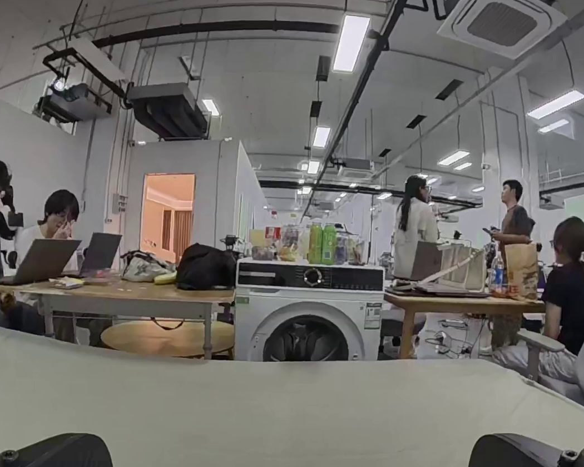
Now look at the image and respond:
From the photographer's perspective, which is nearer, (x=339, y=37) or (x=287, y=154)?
(x=339, y=37)

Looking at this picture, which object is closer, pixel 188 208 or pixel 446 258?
pixel 446 258

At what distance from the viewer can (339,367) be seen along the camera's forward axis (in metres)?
0.837

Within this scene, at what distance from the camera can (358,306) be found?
1184 mm

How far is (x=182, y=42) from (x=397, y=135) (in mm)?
5984

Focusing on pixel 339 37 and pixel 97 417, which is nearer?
pixel 97 417

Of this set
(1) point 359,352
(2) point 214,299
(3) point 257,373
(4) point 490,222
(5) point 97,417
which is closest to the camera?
(5) point 97,417

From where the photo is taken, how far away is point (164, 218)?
6.433 metres

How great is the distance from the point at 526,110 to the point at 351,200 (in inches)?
191.11

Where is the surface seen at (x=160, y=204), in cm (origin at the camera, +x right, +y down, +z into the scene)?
(-279.9, -67.4, 641.8)

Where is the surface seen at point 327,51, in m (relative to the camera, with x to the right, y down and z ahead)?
(0.741, -3.905, 6.107)

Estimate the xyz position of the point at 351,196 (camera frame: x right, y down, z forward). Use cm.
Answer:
(154.0, -97.8, 810.9)

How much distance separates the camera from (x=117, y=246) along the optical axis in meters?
1.486

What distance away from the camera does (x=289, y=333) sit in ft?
3.966

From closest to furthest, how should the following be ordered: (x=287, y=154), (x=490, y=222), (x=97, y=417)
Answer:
(x=97, y=417), (x=490, y=222), (x=287, y=154)

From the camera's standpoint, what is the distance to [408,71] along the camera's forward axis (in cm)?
637.0

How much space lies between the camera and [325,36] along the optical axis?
18.442 ft

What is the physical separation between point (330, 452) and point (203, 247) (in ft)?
3.053

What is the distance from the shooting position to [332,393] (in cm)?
65.1

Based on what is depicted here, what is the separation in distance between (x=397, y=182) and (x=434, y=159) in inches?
48.08

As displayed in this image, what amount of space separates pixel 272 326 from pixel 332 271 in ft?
1.039

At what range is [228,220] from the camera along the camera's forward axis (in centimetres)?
620.0

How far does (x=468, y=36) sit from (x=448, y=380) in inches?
136.74
